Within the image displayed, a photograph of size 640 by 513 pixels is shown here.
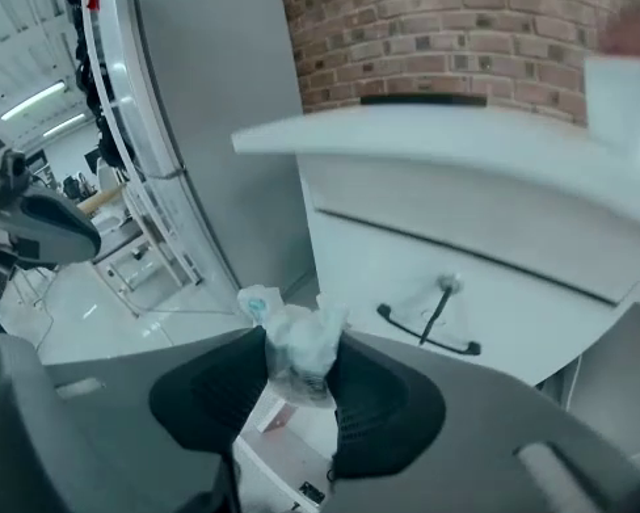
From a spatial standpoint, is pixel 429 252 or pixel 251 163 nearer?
pixel 429 252

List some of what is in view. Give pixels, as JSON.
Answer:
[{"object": "dark handle", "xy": [430, 316]}]

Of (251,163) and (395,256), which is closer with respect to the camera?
(395,256)

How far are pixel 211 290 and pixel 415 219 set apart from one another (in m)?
1.028

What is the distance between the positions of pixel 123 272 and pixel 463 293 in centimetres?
199.7

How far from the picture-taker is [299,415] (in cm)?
37.9

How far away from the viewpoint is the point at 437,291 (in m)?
0.156

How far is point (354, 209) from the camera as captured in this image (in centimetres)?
16.6

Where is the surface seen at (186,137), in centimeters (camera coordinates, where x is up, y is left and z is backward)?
(28.6, 32.4, -36.7)

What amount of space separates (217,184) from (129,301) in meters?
1.178

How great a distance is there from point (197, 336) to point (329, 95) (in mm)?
1152

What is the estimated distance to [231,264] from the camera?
2.039ft

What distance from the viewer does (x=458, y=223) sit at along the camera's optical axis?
0.376 feet

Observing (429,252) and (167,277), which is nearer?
(429,252)

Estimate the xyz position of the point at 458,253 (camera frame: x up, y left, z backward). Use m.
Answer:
(0.000, -0.098, -0.127)

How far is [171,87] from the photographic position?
11.07 inches

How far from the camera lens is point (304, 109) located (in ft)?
2.222

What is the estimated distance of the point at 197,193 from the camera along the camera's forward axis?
0.448m
